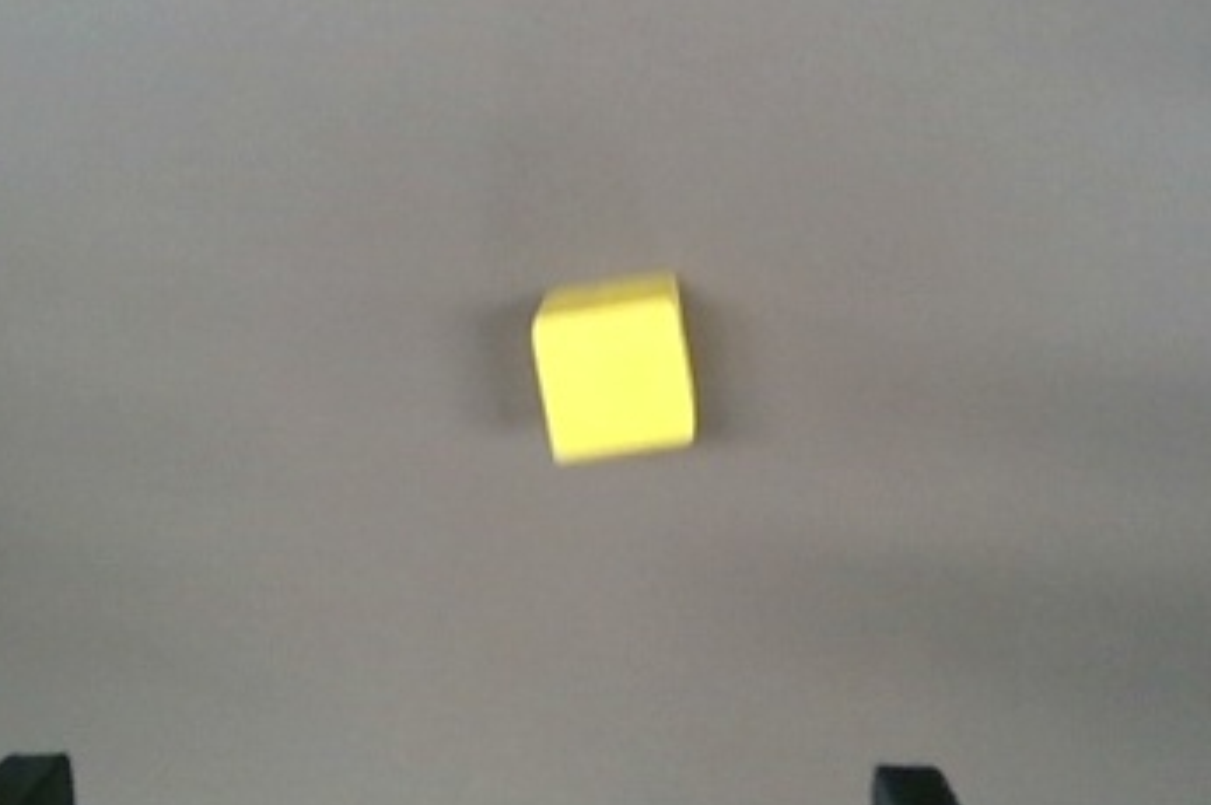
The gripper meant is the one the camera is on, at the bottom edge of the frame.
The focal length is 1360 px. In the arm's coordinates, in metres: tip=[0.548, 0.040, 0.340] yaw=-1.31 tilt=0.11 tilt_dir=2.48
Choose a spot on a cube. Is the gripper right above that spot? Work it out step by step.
Cube: at (614, 372)
Where the gripper would land: (611, 325)
Offset right in the image ≈ 0.001 m
Offset up in the image ≈ -0.016 m
Image right, in the arm's axes = (cos(yaw), sin(yaw)) = (cos(-1.31), sin(-1.31)) = (0.258, -0.966)
Image up, in the arm's axes = (-sin(yaw), cos(yaw)) = (0.966, 0.258)
Move = offset right * image right + offset up * image up = 0.001 * (0.258, -0.966) + (-0.016) * (0.966, 0.258) = (-0.015, -0.005) m
Target = tip + move = (0.548, 0.040) + (-0.015, -0.005) = (0.533, 0.035) m
Length of the move = sqrt((-0.015)^2 + (-0.005)^2) = 0.016 m
Lined up (within 0.02 m)? 0.016 < 0.02, so yes
